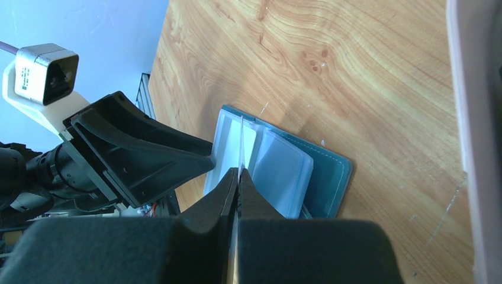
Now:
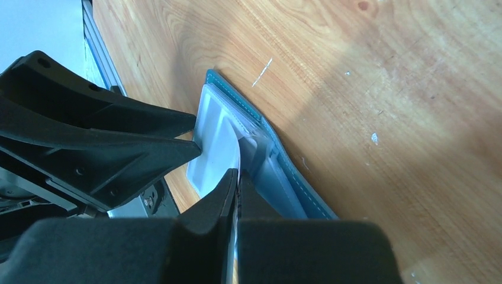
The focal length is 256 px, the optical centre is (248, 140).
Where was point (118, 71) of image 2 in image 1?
hidden
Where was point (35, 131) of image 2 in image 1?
[109, 134]
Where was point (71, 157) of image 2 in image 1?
[123, 159]
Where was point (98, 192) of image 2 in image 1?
[134, 188]
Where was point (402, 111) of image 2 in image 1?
[335, 123]
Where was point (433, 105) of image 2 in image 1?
[349, 118]
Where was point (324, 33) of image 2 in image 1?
[296, 84]
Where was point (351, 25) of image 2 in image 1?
[310, 79]
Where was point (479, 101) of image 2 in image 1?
[367, 112]
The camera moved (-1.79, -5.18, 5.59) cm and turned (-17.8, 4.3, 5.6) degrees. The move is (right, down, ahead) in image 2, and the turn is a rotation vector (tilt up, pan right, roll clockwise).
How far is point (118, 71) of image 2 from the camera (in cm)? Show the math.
Same point in image 1: hidden, so can't triangulate
Estimated depth ≈ 38.5 cm
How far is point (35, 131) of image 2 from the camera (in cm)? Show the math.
Same point in image 1: (109, 134)
Lens distortion: small
With the camera's turn undone = (109, 134) rotated by (17.8, -4.3, -5.6) degrees = (71, 65)
Parallax in y = 65 - 131 = -66 px
Pixels from centre = 65 - 140 = -75 px
Depth = (focal length × move down - pixels from centre × move ahead) / parallax = (256 × (-5.18) - (-75) × 5.59) / (-66) = (-1326.08 - (-419.25)) / (-66) = -906.83 / (-66) = 13.7 cm
